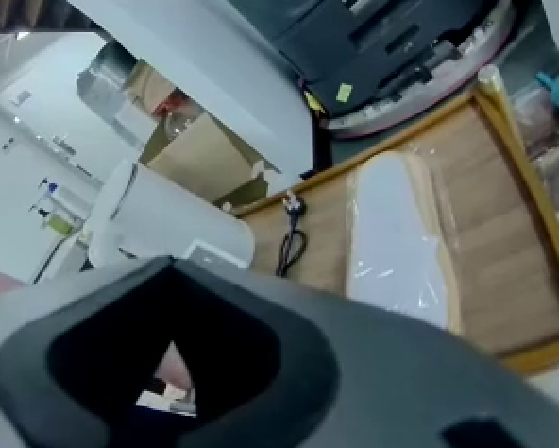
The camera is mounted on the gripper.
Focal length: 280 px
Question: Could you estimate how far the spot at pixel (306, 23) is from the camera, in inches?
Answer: 24.4

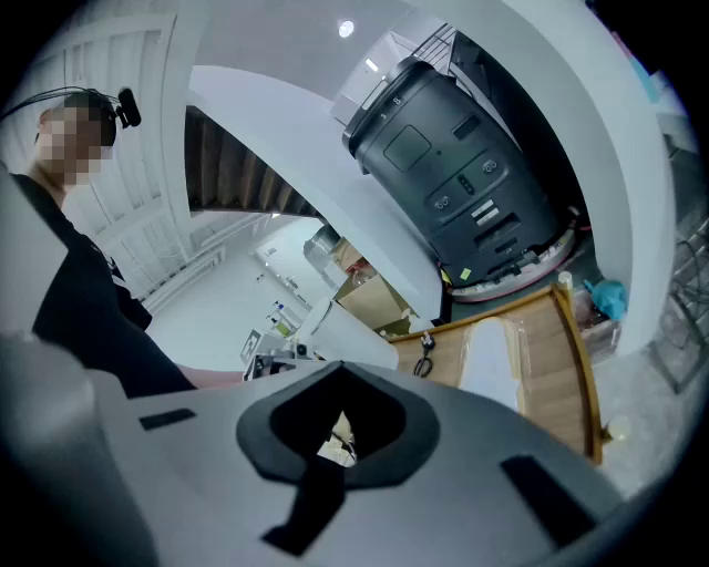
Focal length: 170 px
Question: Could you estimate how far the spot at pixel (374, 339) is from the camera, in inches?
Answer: 16.7

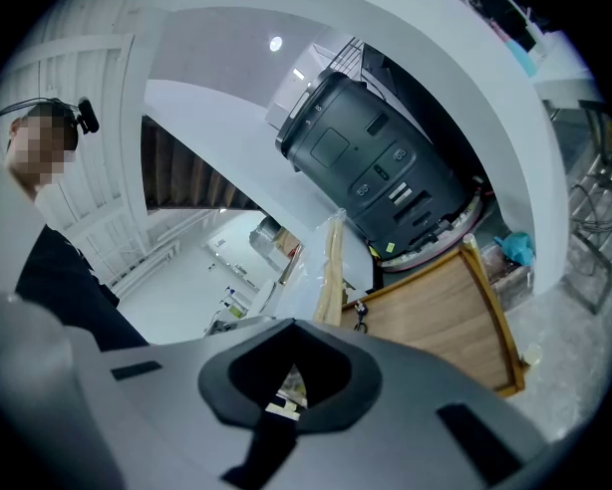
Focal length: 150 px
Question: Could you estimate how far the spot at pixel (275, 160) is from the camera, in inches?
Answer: 40.5

